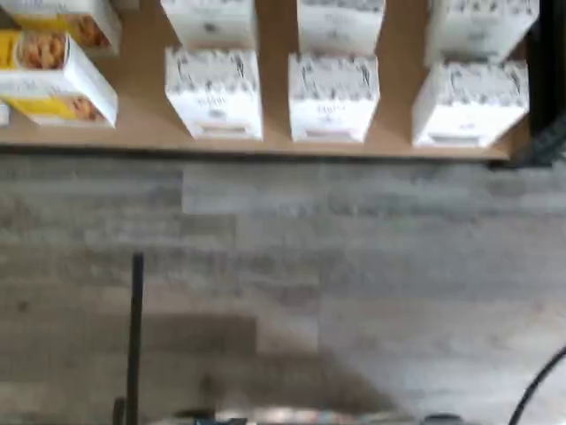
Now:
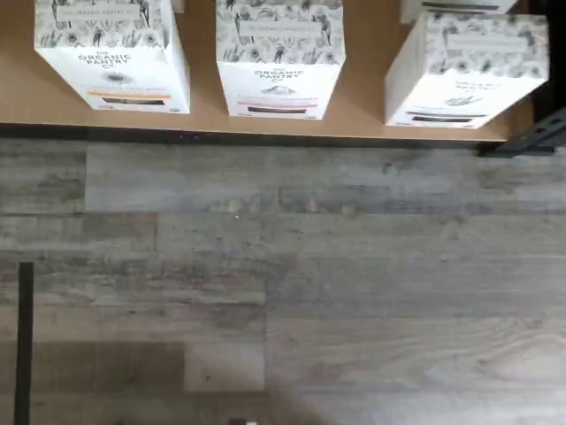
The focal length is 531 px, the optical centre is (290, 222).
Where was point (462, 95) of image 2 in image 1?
[468, 121]
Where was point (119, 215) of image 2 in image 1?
[207, 218]
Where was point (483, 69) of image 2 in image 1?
[480, 102]
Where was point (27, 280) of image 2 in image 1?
[139, 266]
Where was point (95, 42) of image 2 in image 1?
[206, 89]
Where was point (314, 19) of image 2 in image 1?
[357, 69]
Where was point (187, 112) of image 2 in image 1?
[261, 137]
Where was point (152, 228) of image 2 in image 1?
[231, 228]
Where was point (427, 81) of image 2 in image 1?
[440, 111]
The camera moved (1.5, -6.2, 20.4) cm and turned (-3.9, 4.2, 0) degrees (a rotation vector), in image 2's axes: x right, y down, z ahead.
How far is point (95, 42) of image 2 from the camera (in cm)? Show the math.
Same point in image 1: (206, 89)
Lens distortion: small
With the camera's turn undone = (206, 89) rotated by (3.9, -4.2, 0) degrees = (163, 48)
Disparity in x = 163 - 95 = 68 px
Pixels from centre = 163 - 290 = -127 px
Depth = (focal length · move right - pixels from centre · move ahead) / disparity = (531 · 1.5 - (-127) · 20.4) / 68 = (796.5 - (-2590.8)) / 68 = 3387.3 / 68 = 49.8 cm
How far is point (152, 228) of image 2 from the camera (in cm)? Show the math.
Same point in image 1: (231, 228)
Lens distortion: small
With the camera's turn undone = (231, 228) rotated by (3.9, -4.2, 0) degrees = (191, 192)
Disparity in x = 191 - 152 = 39 px
Pixels from centre = 191 - 290 = -99 px
Depth = (focal length · move right - pixels from centre · move ahead) / disparity = (531 · 1.5 - (-99) · 20.4) / 39 = (796.5 - (-2019.6)) / 39 = 2816.1 / 39 = 72.2 cm
